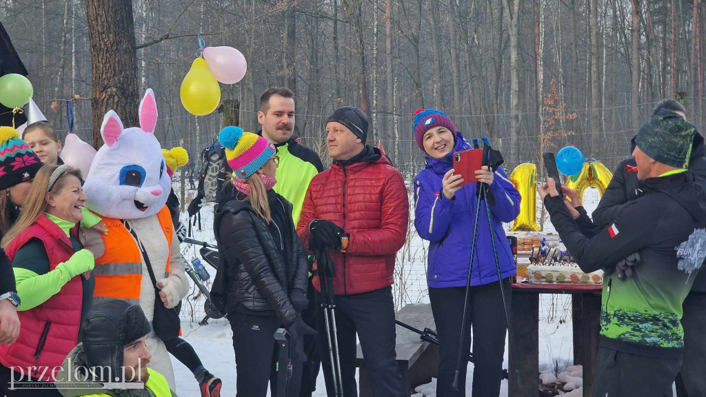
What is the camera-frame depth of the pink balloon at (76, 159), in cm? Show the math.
Opposite edges: (69, 133), (84, 180)
Real span across the line of sight ≈ 28.4 cm
Span in pixels = sqrt((84 - 69)^2 + (180 - 133)^2) = 49 px
Focal length ≈ 620 px
Depth = focal length * real span / span in pixels = 620 * 28.4 / 49 = 359.3 cm
